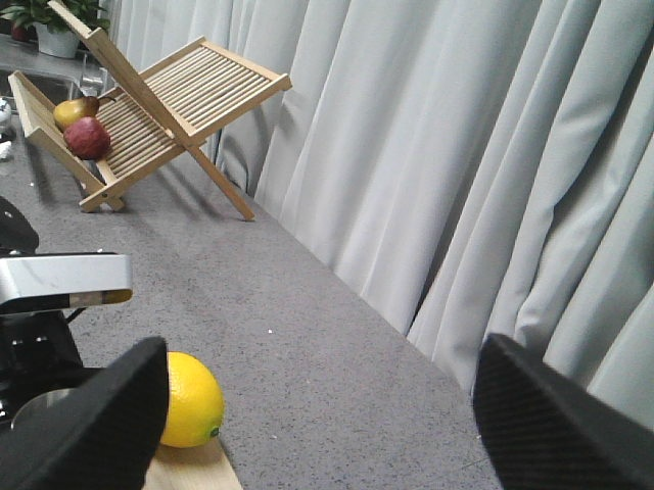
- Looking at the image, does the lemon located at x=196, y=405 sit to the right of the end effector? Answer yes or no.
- No.
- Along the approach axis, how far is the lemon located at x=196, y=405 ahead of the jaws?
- Around 20.8 cm.
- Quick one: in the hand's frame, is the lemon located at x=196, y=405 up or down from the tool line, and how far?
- 18.0 cm down.
